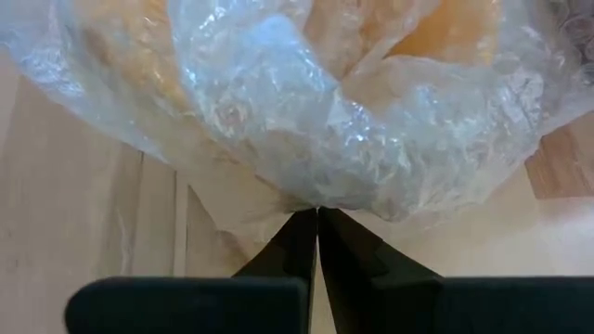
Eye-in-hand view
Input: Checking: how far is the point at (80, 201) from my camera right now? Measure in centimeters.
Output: roughly 14.3cm
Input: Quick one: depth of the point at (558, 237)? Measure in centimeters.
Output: roughly 15.8cm
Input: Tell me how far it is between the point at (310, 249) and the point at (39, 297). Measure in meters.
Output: roughly 0.135m
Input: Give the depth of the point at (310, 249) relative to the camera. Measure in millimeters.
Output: roughly 71mm
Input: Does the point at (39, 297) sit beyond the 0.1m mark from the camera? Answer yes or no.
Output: yes
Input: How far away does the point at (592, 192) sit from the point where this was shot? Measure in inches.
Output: roughly 6.6in
